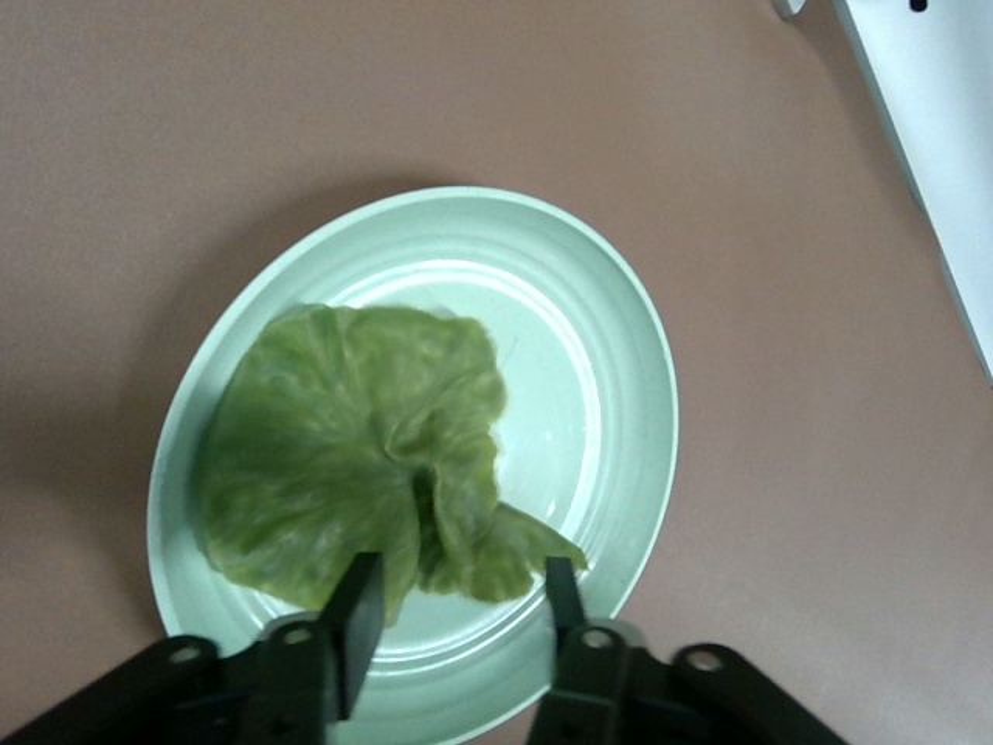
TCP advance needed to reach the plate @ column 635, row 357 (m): 0.086
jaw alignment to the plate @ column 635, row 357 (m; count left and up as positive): [-0.065, 0.064]
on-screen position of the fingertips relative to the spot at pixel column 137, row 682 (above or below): above
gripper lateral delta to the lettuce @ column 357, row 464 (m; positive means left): 0.037
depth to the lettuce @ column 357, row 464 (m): 0.196
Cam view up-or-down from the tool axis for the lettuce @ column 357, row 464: up
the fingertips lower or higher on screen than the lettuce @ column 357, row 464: lower
